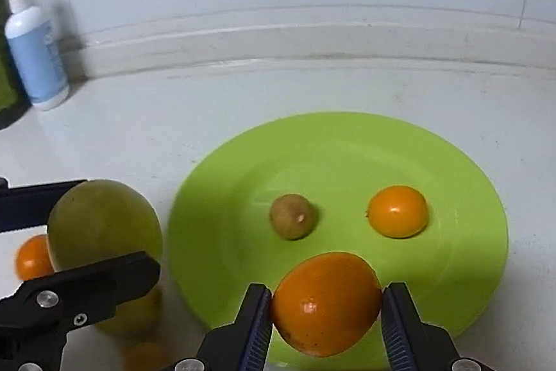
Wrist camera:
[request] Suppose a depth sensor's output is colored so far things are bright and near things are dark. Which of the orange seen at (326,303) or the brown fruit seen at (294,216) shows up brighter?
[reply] the brown fruit
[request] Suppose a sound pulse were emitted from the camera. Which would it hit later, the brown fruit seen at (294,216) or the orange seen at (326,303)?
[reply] the brown fruit
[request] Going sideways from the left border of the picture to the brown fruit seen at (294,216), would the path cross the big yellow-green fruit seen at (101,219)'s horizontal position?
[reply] yes
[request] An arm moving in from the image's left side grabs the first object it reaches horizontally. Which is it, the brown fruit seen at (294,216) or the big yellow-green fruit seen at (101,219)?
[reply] the big yellow-green fruit
